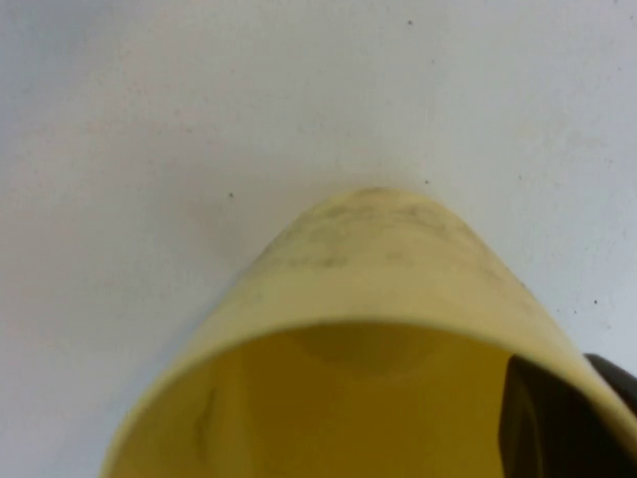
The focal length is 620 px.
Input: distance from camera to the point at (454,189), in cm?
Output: From the viewpoint of this photo, the point at (454,189) is 18.9 cm away.
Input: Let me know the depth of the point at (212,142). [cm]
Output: Looking through the camera, the point at (212,142) is about 18.3 cm away.
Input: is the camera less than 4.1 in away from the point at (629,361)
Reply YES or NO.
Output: NO
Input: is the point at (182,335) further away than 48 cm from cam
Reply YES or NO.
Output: NO
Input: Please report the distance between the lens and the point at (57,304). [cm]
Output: Along the camera's viewing axis, the point at (57,304) is 19.7 cm out.
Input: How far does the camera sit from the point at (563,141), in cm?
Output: The range from the camera to the point at (563,141) is 18.4 cm.
